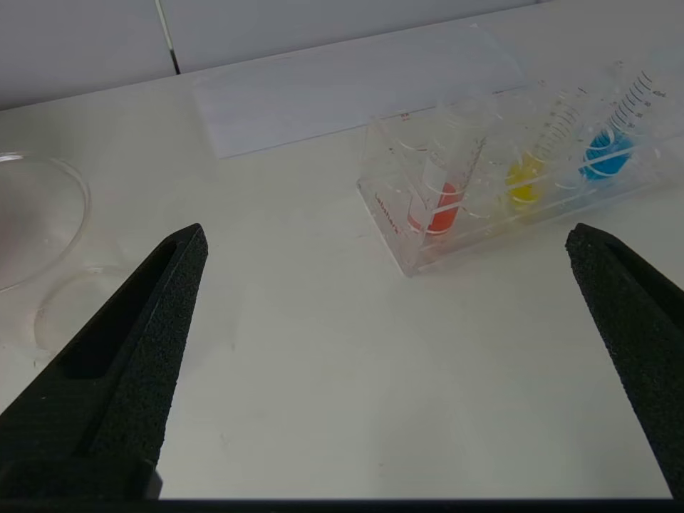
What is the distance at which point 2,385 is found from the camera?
27.2cm

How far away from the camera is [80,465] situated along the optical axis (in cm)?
6.1

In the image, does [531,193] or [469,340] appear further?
[531,193]

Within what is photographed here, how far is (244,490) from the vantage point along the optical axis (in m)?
0.25

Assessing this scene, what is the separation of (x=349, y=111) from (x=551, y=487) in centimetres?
31.5

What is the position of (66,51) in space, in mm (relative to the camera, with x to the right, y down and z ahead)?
(-220, -164, 368)

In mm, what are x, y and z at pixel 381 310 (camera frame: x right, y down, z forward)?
(27, 36, 308)

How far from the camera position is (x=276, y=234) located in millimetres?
334

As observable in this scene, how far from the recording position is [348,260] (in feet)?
1.07

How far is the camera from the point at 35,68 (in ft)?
1.21

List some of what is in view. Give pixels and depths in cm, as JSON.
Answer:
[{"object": "white sheet", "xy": [341, 95], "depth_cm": 40.8}, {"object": "blue-liquid tube", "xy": [605, 145], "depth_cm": 31.1}]

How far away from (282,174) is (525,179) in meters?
0.18

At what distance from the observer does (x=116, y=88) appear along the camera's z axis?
1.317 ft

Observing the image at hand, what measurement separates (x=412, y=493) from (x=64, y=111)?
15.49 inches

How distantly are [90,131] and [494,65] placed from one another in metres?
0.37

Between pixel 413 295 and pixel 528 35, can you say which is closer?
pixel 413 295

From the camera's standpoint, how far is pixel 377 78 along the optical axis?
423 millimetres
